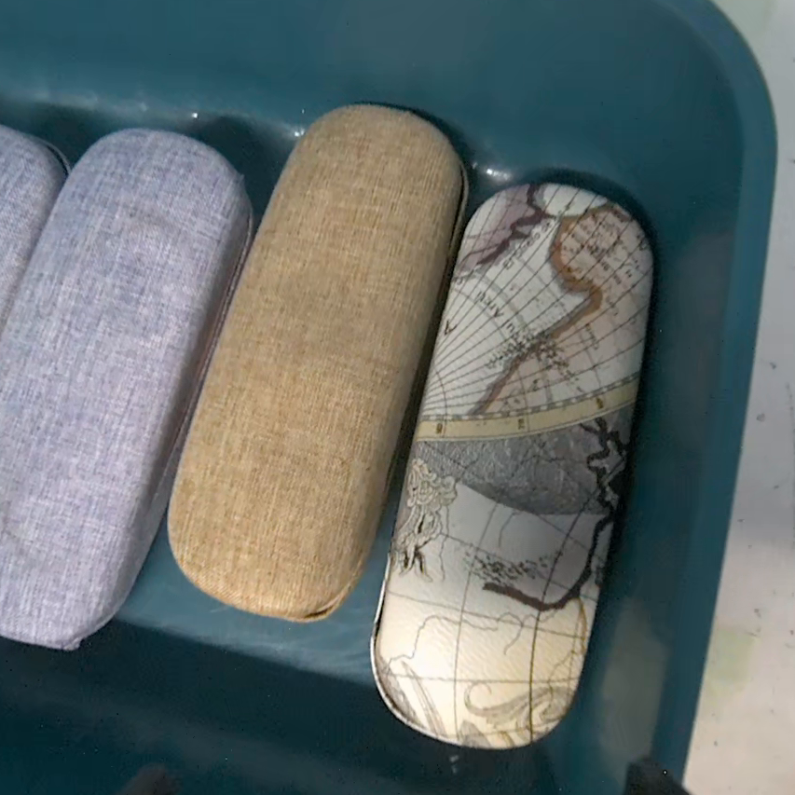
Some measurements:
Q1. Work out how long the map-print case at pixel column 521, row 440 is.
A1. 16cm end to end.

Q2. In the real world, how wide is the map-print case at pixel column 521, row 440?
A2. Around 6cm across.

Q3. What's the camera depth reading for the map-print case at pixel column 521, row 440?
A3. Roughly 18cm from the viewpoint.

